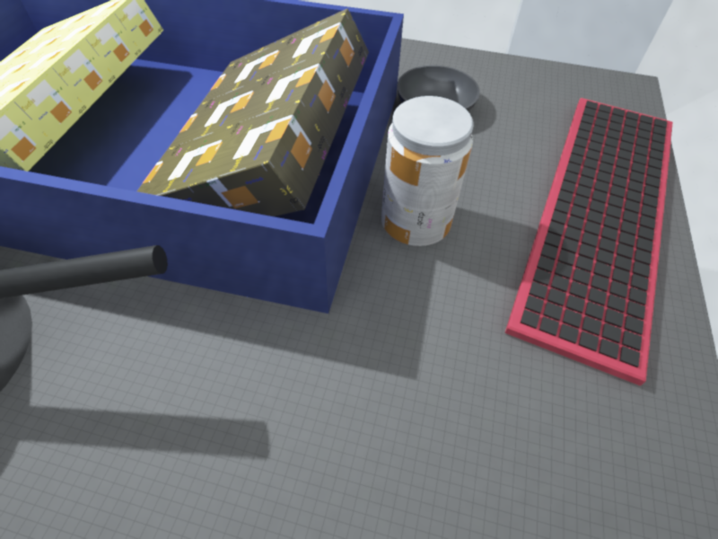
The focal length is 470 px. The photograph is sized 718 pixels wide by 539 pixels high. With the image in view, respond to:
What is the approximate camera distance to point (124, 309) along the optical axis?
1.586ft

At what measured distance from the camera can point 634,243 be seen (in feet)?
1.745

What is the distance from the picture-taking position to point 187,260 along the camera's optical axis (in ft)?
1.528

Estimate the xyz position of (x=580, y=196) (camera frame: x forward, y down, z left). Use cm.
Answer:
(57.2, -8.9, -26.8)

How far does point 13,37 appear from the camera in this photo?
28.38 inches

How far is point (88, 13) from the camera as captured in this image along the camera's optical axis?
655mm

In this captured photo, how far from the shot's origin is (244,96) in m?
0.542

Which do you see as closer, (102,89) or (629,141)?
(102,89)

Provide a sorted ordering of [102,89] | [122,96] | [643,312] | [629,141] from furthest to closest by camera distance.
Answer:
[122,96], [629,141], [102,89], [643,312]

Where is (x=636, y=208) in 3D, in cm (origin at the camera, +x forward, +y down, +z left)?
(56.1, -7.2, -33.0)

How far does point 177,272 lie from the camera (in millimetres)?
488

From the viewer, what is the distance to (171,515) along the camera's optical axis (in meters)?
0.372

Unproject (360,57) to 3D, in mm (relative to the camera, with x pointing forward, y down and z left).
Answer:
(585, -263, -2)

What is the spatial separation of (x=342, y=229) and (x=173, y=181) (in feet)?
0.585

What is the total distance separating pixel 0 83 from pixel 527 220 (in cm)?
64.4

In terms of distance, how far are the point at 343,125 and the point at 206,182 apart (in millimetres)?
285

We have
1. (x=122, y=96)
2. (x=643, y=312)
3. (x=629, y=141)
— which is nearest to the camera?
(x=643, y=312)

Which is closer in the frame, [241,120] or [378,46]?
[241,120]

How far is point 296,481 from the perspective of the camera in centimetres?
38.9

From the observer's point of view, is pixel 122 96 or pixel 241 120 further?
pixel 122 96

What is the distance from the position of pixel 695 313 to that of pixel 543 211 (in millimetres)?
191

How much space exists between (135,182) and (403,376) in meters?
0.410

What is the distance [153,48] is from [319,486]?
2.271 feet
